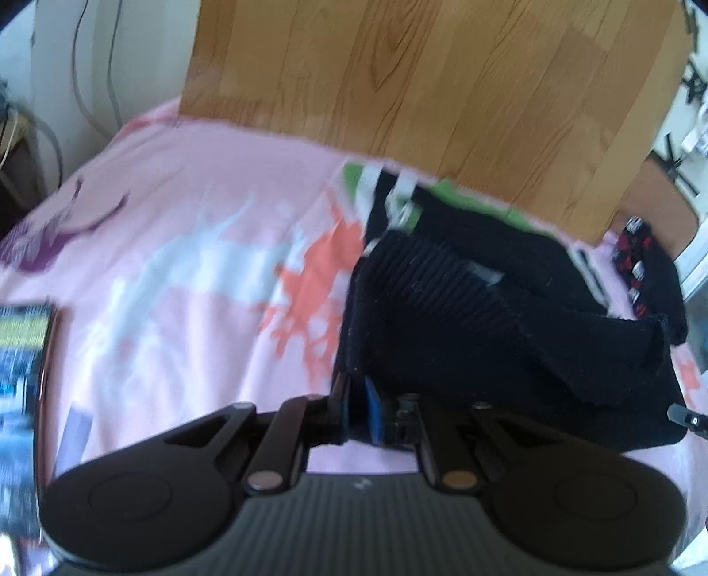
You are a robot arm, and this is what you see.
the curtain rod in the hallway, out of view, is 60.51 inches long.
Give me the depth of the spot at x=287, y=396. 0.171 m
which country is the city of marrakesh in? marrakesh is in morocco.
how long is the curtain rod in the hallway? the curtain rod in the hallway is 60.51 inches long.
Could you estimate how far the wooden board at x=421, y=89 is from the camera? 0.365 m
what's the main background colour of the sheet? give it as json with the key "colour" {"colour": "pink"}
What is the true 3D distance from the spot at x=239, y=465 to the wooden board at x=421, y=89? 0.450 m
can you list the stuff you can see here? there's a printed sheet, some dark folded fabric, a wood-grain panel, a few cables, a flat framed object on the left and a black gripper in front.
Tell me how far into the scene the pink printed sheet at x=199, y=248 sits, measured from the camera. 0.221 m
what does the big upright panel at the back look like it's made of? wood, or something with a wood-grain finish
